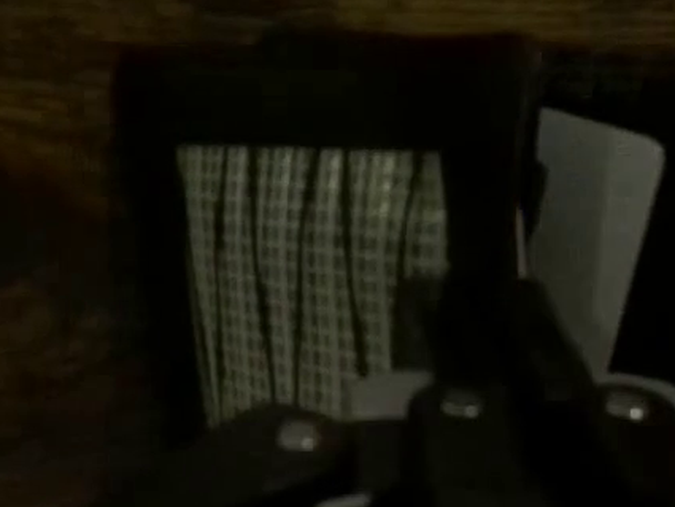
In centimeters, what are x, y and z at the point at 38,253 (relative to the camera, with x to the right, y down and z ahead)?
(-5.6, 0.0, 21.4)

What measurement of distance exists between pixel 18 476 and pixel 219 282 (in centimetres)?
7.5

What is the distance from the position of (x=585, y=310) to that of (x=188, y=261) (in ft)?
0.196

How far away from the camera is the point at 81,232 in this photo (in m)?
0.217

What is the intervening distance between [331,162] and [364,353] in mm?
29

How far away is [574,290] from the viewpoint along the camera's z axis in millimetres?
175

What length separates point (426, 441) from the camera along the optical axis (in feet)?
0.394

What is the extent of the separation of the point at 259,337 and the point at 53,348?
0.061 meters

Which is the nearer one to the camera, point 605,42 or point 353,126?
point 353,126

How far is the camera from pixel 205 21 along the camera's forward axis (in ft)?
0.716

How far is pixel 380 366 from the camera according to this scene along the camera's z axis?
17.3cm

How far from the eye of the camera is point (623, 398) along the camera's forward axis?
132mm

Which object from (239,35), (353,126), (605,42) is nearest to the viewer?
(353,126)

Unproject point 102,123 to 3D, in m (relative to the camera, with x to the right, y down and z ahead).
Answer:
(-0.044, -0.024, 0.214)

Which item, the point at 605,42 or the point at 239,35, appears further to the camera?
the point at 605,42

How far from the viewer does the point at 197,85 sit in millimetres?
172

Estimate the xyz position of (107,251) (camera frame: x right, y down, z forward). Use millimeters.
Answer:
(-44, 0, 220)

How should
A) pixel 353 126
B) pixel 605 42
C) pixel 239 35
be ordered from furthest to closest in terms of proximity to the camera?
pixel 605 42 → pixel 239 35 → pixel 353 126

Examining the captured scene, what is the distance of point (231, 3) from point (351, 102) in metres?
0.063

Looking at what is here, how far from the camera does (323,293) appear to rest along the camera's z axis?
0.172m

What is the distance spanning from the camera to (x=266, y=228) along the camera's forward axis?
0.171m
